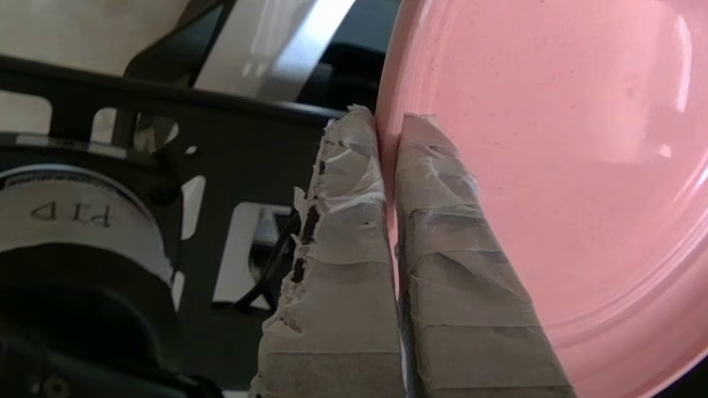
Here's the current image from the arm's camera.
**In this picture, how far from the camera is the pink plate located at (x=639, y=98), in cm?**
About 19.4 cm

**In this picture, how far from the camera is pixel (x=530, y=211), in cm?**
About 19.0 cm

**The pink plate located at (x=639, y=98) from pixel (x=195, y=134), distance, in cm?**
About 17.3 cm

